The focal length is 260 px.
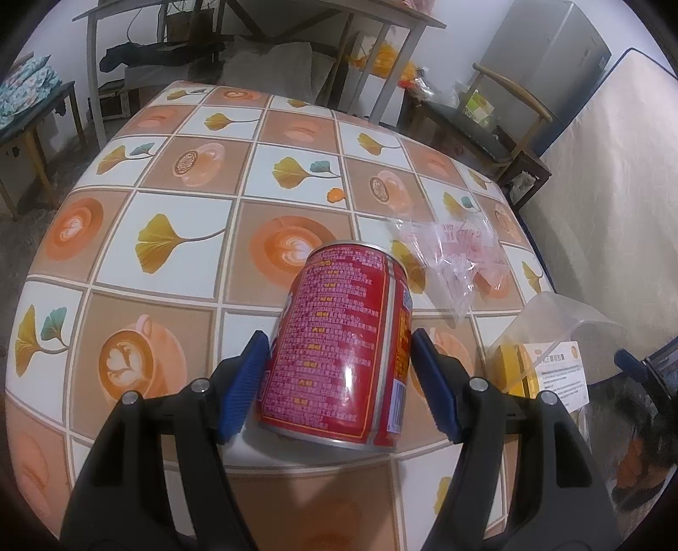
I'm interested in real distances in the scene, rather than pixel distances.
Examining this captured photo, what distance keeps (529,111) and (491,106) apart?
0.933ft

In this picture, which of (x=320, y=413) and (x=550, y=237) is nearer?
(x=320, y=413)

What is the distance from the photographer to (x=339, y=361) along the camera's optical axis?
0.275ft

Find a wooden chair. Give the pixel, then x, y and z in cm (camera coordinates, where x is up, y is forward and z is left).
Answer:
[521,91], at (79.4, 74.3, -80.4)

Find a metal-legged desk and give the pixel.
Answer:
(254, 25)

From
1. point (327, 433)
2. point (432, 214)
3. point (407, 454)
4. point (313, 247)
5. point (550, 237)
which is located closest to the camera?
point (327, 433)

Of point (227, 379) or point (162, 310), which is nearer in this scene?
point (227, 379)

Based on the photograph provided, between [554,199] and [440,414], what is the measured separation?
5.808 ft

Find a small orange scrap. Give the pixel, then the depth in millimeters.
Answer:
[336, 194], 229 millimeters

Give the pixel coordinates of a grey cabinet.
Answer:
[546, 55]

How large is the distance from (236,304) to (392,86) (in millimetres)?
757

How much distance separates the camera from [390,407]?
8.3 cm

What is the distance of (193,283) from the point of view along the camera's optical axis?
0.480 ft

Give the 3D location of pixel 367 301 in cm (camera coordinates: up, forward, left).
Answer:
(-1.3, 10.0, -1.0)

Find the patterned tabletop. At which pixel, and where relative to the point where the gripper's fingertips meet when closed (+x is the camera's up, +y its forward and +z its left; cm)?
[169,237], offset (5.8, 2.6, 12.3)

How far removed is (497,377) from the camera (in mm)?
157

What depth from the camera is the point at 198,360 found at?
123 mm

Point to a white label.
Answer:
(555,373)

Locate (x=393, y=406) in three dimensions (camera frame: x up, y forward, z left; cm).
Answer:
(-5.0, 8.5, -1.9)

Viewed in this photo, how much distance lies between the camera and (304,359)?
8.6 centimetres

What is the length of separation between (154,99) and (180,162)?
8.80 inches

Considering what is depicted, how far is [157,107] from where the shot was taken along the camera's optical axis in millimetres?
246

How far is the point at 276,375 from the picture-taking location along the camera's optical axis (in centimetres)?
8.7
